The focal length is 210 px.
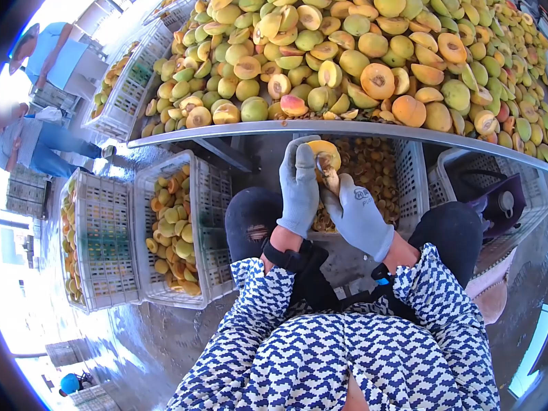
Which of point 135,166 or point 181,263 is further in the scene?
point 135,166

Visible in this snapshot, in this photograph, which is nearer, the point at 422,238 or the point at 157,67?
the point at 422,238

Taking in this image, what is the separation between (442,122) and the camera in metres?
0.270

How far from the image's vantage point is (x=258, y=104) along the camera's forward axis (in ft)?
1.315

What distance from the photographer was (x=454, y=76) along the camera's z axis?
262mm

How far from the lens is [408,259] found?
23.1cm

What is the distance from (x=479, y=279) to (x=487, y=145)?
36.2 centimetres

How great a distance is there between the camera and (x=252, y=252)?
364 millimetres

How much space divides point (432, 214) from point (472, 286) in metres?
0.328

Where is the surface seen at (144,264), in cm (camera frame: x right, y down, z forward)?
(-50.8, 22.5, 68.3)

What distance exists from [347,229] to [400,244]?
0.259ft

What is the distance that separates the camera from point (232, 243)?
1.247 ft

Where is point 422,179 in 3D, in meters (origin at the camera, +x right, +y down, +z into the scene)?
(0.363, -0.063, 0.421)

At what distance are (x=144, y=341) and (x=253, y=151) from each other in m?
1.299

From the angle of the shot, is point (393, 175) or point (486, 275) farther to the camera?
point (393, 175)

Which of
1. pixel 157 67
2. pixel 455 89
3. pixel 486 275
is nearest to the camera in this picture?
pixel 455 89

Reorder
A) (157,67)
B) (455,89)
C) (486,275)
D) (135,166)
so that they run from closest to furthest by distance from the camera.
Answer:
(455,89)
(486,275)
(157,67)
(135,166)

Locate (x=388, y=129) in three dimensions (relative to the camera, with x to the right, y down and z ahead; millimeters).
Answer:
(198, -135, 313)

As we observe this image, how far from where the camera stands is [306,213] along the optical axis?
283 millimetres

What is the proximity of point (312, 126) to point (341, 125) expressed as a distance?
52 mm

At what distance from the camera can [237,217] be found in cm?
36.3

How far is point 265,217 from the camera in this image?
13.94 inches

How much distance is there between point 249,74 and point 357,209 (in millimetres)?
384
